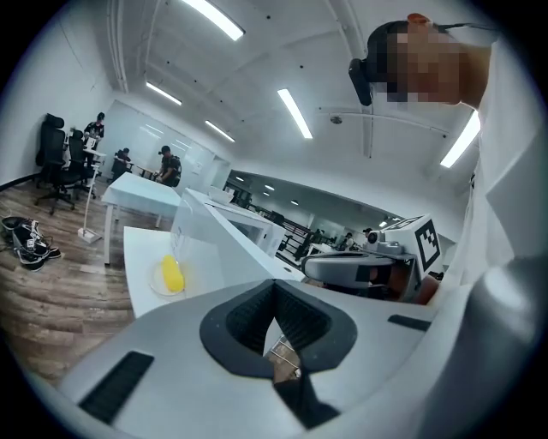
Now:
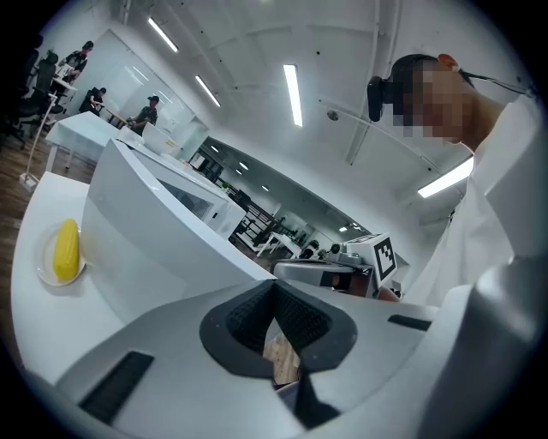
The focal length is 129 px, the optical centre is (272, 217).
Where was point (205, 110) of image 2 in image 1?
[223, 147]
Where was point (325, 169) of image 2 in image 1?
[347, 170]
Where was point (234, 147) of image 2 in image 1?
[256, 173]
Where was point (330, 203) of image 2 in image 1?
[360, 202]
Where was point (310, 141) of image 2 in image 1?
[324, 148]
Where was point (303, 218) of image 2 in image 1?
[339, 222]
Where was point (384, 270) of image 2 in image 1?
moved
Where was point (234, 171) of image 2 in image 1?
[262, 194]
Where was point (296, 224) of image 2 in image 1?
[334, 230]
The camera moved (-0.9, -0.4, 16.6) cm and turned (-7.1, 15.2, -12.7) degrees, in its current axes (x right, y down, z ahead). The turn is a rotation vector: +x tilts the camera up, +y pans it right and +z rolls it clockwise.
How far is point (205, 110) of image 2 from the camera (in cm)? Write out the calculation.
Same point in image 1: (223, 147)
Lens distortion: too large to triangulate
Depth by eye ≈ 376.9 cm
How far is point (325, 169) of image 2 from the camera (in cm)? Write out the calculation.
Same point in image 1: (347, 170)
Lens distortion: too large to triangulate
Depth by eye ≈ 316.5 cm
